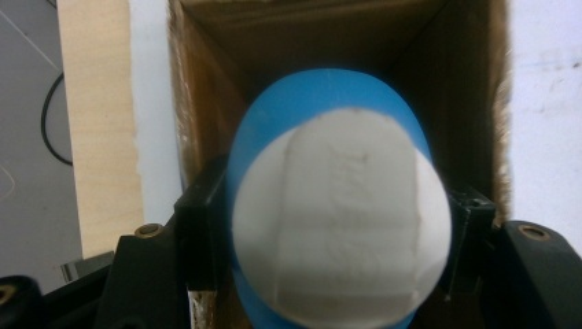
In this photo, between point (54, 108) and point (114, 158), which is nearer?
point (114, 158)

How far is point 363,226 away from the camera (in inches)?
2.49

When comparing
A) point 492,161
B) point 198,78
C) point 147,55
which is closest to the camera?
point 492,161

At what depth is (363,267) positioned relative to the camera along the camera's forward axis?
0.063m

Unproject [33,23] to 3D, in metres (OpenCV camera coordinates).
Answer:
(-0.914, -0.500, 1.051)

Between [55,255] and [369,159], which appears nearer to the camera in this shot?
[369,159]

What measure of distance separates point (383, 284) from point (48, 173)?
1340 millimetres

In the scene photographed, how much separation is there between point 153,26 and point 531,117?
33.6 centimetres

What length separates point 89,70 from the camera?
11.67 inches

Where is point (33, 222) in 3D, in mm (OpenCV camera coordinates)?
(-941, 212, 1079)

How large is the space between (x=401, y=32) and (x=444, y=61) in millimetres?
29

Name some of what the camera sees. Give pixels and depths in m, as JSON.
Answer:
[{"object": "box", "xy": [198, 103], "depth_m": 0.108}]

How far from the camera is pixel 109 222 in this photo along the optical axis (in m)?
0.303

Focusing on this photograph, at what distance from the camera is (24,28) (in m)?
1.055

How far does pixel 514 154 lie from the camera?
0.236 metres

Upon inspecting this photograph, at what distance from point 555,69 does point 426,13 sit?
0.629ft

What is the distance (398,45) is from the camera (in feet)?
0.480

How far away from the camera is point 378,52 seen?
0.154 m
